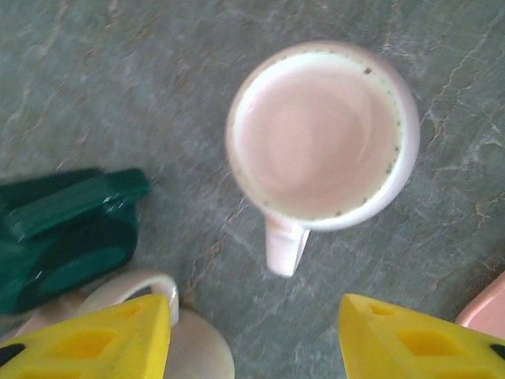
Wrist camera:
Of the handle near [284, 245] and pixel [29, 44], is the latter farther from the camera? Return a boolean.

true

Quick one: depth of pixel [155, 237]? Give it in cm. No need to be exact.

24cm

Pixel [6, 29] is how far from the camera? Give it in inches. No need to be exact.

10in

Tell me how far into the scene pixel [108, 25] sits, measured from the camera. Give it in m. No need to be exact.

0.23m

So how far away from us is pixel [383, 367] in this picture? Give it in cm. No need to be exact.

6cm

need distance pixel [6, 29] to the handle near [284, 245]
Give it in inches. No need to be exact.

11in

